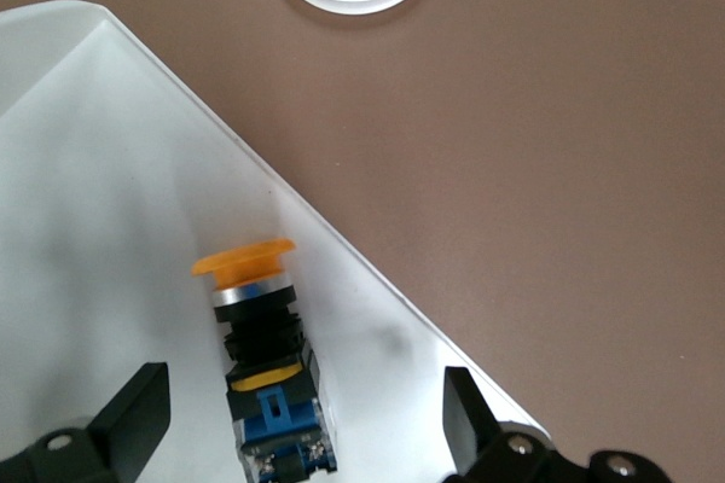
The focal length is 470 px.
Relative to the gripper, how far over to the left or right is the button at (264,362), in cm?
left: 1.5 centimeters

